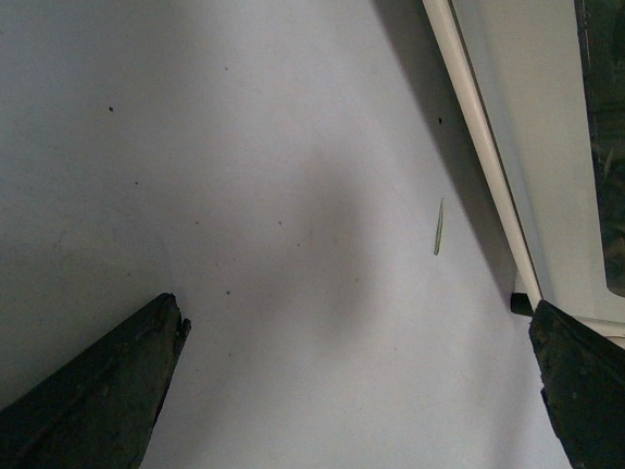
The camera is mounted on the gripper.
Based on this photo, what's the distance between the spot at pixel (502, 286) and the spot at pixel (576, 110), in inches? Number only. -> 7.9
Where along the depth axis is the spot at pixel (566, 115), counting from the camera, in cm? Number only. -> 16.2
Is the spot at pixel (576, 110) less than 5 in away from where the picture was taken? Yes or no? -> no
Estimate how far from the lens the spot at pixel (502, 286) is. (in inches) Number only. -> 13.2
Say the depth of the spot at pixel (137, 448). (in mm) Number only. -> 82
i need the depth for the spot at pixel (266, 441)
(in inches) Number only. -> 4.9
